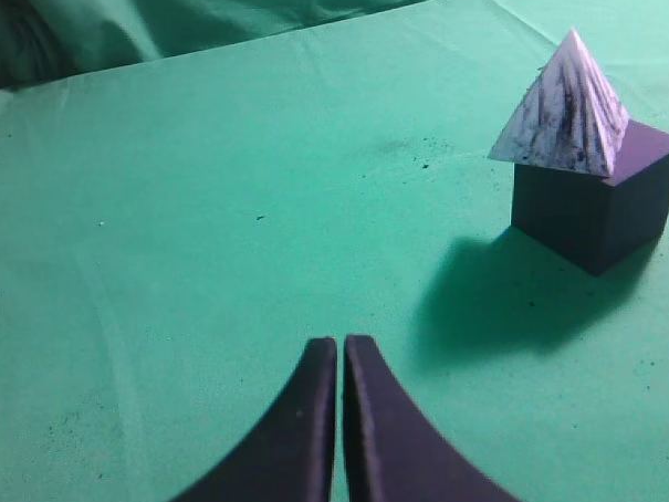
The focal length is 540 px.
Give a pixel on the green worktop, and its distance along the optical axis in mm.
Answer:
(222, 232), 392 mm

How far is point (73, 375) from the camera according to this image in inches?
12.37

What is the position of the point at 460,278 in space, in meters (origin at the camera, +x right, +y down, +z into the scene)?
(0.074, 0.016, 0.321)

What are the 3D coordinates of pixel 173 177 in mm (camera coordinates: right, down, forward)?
(-138, -63, 462)

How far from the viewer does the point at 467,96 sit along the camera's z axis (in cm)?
48.1

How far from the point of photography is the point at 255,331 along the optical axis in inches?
12.48

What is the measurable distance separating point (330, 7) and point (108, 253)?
1.462ft

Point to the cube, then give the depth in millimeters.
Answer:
[597, 204], 276 millimeters

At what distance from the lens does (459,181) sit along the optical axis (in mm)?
390

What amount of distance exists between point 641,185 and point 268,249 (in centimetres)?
22.3

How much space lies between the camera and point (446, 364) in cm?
27.7

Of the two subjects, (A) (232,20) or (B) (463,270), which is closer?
(B) (463,270)

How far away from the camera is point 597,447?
9.23 inches

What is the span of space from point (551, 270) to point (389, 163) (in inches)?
6.22

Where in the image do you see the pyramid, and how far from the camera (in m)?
(564, 111), 0.278 m

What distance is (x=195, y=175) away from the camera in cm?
45.8

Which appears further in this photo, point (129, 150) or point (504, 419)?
point (129, 150)

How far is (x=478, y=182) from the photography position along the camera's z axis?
38.6cm

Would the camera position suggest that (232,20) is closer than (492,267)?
No
